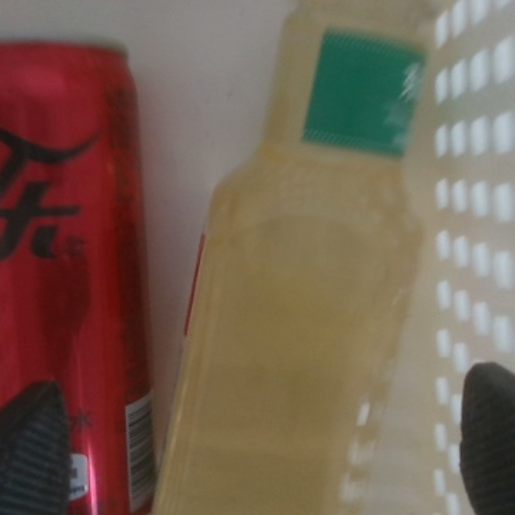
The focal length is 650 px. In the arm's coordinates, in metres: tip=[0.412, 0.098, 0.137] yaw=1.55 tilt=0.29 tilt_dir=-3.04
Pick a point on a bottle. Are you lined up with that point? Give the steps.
Bottle: at (332, 245)
Spot straight below the gripper: (274, 330)
Gap right in the image ≈ 0.019 m
Gap up in the image ≈ 0.027 m
Image right, in the arm's axes = (cos(yaw), sin(yaw)) = (cos(1.55), sin(1.55)) = (0.021, 1.000)
Image up, in the arm's axes = (-sin(yaw), cos(yaw)) = (-1.000, 0.021)
Move = gap right × image right + gap up × image up = 0.019 × (0.021, 1.000) + 0.027 × (-1.000, 0.021) = (-0.027, 0.020) m
Goal = tip + move = (0.412, 0.098) + (-0.027, 0.020) = (0.385, 0.118) m
Length of the move = √((-0.027)² + 0.020²) = 0.034 m
Lined up (within 0.02 m)? 0.034 ≥ 0.02, so no
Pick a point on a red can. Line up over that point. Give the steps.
Red can: at (35, 99)
Spot straight below the gripper: (274, 330)
Gap right in the image ≈ -0.063 m
Gap up in the image ≈ 0.071 m
Image right, in the arm's axes = (cos(yaw), sin(yaw)) = (cos(1.55), sin(1.55)) = (0.021, 1.000)
Image up, in the arm's axes = (-sin(yaw), cos(yaw)) = (-1.000, 0.021)
Move = gap right × image right + gap up × image up = -0.063 × (0.021, 1.000) + 0.071 × (-1.000, 0.021) = (-0.072, -0.062) m
Goal = tip + move = (0.412, 0.098) + (-0.072, -0.062) = (0.340, 0.036) m
Length of the move = √((-0.072)² + (-0.062)²) = 0.095 m
Lined up to begin with (within 0.02 m)? 0.095 ≥ 0.02, so no
